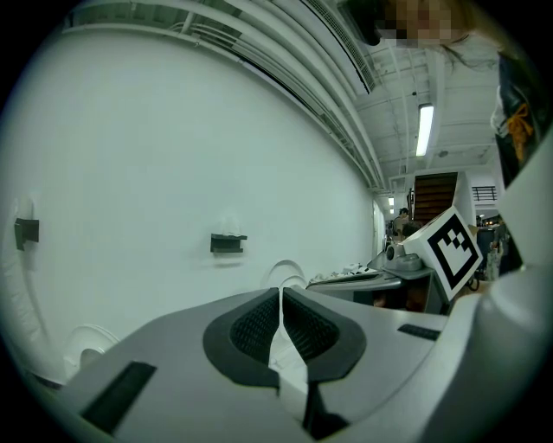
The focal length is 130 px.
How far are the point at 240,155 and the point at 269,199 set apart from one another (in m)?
0.363

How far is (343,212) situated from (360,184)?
155.0 centimetres

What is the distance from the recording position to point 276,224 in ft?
3.184

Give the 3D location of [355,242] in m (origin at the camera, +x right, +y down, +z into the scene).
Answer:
(1.514, 0.408, 2.270)

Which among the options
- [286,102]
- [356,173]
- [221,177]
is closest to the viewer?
[221,177]

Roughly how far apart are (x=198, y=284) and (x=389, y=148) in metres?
3.694

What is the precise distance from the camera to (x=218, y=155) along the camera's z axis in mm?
687

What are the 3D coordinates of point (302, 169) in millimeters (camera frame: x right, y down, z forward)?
(255, -518, 1225)

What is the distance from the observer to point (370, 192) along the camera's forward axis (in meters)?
3.666

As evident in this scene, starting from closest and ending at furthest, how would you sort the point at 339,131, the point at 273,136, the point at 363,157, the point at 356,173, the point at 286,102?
the point at 273,136 < the point at 286,102 < the point at 339,131 < the point at 363,157 < the point at 356,173

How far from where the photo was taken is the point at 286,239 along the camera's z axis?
102.9 cm

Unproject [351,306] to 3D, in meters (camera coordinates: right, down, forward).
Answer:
(0.045, 0.052, 0.064)

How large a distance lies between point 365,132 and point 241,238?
2.176m

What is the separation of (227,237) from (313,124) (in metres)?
1.792

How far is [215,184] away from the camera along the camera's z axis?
2.232 ft

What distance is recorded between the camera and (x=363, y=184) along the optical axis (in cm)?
296.6

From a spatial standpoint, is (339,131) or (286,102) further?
(339,131)

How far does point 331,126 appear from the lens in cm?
164.1

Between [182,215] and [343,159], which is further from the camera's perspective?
[343,159]

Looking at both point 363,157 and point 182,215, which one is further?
point 363,157

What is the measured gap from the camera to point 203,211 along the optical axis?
25.03 inches

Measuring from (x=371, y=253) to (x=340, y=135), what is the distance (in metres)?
3.626

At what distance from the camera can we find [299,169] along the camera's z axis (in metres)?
1.185
